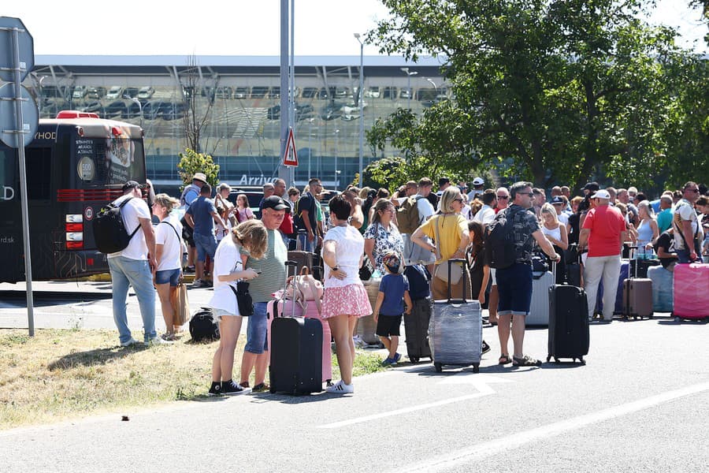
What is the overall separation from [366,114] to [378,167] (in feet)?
142

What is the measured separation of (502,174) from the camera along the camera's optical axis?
35.8 metres

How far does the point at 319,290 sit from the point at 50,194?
939cm

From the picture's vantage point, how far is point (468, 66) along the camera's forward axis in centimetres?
3322

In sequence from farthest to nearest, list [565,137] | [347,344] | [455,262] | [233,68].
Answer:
[233,68] → [565,137] → [455,262] → [347,344]

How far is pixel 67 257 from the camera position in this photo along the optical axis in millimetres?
17562

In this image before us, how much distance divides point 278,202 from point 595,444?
365cm

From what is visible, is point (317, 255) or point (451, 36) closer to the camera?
point (317, 255)

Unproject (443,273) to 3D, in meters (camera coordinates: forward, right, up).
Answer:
(11.76, 0.97, -0.41)

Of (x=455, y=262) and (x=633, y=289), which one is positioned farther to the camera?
(x=633, y=289)

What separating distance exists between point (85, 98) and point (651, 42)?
52127mm

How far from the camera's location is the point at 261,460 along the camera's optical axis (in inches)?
253

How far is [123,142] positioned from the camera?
18719mm

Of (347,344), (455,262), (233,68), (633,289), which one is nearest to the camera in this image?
(347,344)

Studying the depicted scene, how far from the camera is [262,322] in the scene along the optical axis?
9.45 m

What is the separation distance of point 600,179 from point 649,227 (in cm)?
5571

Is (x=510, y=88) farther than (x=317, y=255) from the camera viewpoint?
Yes

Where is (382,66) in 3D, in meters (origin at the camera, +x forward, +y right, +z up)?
(73.25, 1.91, 11.58)

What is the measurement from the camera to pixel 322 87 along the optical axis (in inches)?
3014

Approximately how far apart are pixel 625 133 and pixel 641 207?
50.3ft

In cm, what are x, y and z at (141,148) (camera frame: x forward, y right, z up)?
(1945, -386, 159)

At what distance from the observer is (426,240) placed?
11.7 meters

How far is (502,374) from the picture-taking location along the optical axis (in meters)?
10.4
